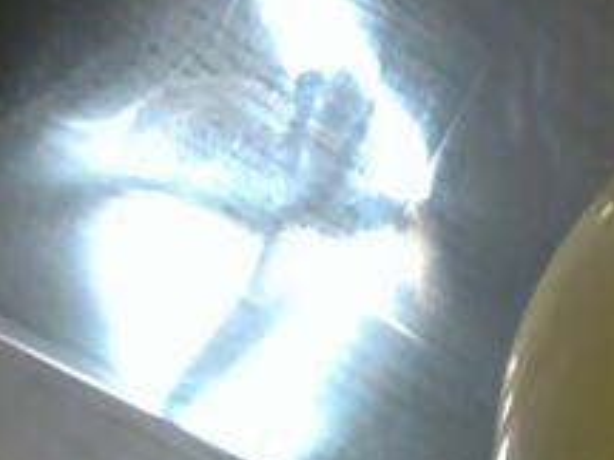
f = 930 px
Quick one: depth of point <217, 308>? In millimetres, please.

186 mm

Please report the distance between the lens and point <447, 78>. In millimetres, please.

151 mm

Point <271, 205>: more than 300 mm from the lens or not? (yes/no)

no

What's the range from the camera to point <470, 435>? In millimetres, please.

181 mm

How much distance lies between point <271, 205> and point <217, 308>, point to point? In millimetres, please.

26 mm

Measure the straight-line distance from point <373, 109> to point <501, 327>. In millimetres, please.

47 mm

Point <305, 291> is how far from the camera? In millimetres, please.

178 mm

